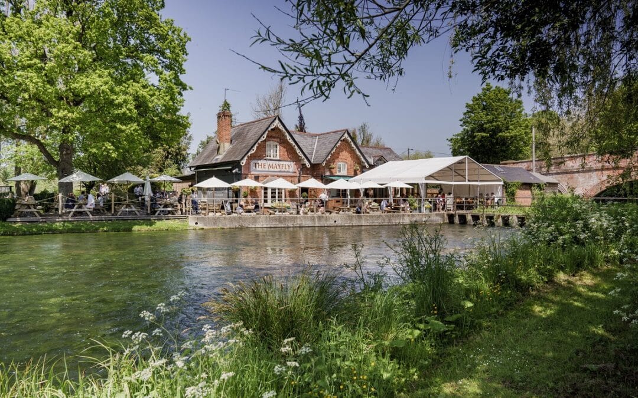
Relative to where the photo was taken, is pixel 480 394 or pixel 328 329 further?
pixel 328 329

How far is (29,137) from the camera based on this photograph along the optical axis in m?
21.4

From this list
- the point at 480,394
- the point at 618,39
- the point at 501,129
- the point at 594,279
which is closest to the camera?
the point at 480,394

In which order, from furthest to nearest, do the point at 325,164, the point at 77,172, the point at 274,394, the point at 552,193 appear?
1. the point at 325,164
2. the point at 77,172
3. the point at 552,193
4. the point at 274,394

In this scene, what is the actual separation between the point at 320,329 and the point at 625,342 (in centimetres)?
311

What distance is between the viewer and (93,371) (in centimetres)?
504

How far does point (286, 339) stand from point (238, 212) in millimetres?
22856

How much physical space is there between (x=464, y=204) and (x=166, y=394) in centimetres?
2988

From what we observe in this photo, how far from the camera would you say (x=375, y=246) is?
54.1 ft

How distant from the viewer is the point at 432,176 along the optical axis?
113 ft

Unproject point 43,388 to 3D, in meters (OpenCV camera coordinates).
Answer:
(-2.16, 1.48, 3.35)

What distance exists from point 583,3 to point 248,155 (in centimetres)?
2797

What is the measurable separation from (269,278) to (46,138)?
24401 millimetres

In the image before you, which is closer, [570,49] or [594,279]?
[570,49]

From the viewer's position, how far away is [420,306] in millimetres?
5551

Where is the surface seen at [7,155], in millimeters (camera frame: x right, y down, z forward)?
(-22415, -3144, 30766)

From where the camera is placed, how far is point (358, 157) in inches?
1501

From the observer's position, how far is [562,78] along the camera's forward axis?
489cm

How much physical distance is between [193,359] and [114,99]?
17646 mm

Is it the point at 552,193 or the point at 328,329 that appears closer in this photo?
the point at 328,329

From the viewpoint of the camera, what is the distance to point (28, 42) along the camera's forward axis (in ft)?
61.5

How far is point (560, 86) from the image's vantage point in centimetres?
507

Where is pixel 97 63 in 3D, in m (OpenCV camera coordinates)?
(-10.28, -6.27, 19.83)
